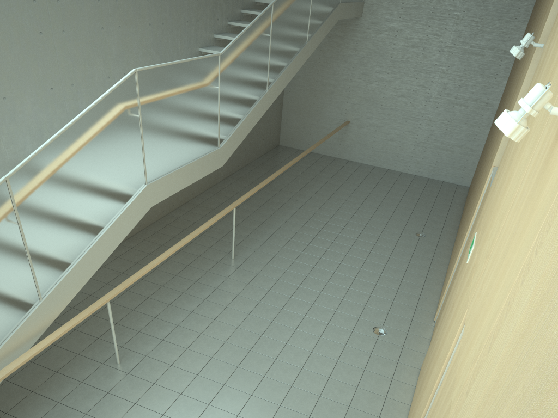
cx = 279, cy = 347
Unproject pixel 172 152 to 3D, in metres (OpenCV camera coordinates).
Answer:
(-1.13, -2.07, 4.90)

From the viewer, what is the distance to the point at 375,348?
221 inches

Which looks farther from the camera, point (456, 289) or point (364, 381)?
point (364, 381)

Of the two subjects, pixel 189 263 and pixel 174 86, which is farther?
pixel 189 263

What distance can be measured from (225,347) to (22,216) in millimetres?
2518

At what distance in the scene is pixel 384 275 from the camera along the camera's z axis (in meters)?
7.01

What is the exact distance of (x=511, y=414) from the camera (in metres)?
1.05

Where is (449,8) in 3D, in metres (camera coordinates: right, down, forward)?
(3.27, -6.50, 8.87)

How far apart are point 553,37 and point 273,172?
24.9ft

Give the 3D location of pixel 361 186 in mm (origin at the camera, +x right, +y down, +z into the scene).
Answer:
(1747, -3423, 9864)

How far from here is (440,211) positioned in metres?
9.20

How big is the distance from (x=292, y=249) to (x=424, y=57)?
5.55 meters

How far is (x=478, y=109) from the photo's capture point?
9606mm

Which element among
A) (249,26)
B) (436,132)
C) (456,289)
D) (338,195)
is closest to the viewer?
(456,289)

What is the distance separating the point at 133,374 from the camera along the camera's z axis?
4884 millimetres

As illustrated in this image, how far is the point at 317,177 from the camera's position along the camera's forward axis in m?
10.1

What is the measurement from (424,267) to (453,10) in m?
5.52

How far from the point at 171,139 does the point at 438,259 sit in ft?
15.4

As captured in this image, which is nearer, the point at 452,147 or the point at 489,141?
the point at 489,141

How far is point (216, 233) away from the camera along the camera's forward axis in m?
7.57

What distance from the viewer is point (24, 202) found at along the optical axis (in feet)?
11.2

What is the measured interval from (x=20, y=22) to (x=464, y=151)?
8716mm

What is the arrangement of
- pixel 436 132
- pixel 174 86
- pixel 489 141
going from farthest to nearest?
pixel 436 132
pixel 489 141
pixel 174 86
